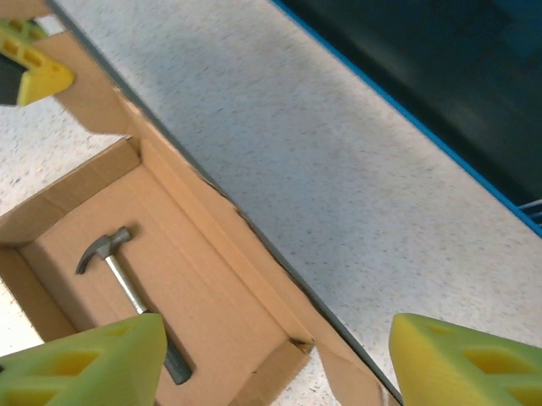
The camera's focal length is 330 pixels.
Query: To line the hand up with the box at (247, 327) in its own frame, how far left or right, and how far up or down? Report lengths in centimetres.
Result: left: 2.9 cm; down: 20.4 cm
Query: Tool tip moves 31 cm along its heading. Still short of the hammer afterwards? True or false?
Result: false
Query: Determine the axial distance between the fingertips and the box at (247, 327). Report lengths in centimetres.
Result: 19.5 cm
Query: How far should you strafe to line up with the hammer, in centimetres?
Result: left: 17.9 cm
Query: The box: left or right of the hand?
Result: left
